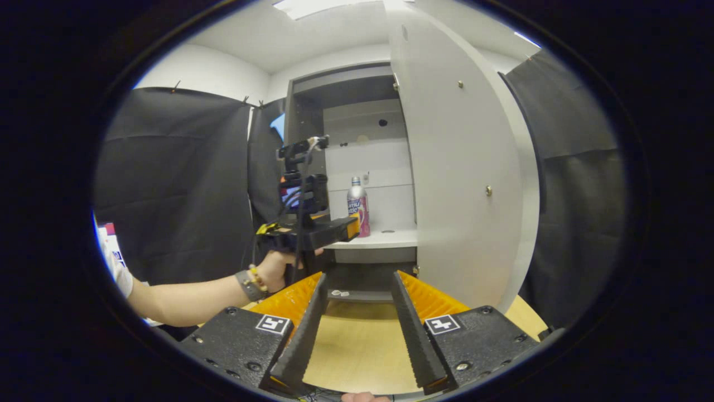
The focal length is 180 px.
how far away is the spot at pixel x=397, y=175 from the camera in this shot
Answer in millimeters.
I'd estimate 690 mm.
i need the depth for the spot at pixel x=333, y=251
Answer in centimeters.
76.4 cm from the camera.
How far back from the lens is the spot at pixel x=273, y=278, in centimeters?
Its depth is about 22.0 cm.
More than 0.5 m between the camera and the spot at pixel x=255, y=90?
Yes.
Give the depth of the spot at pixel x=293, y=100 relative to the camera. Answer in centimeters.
Roughly 48.6 cm from the viewpoint.
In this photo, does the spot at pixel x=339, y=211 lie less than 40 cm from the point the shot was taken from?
No.
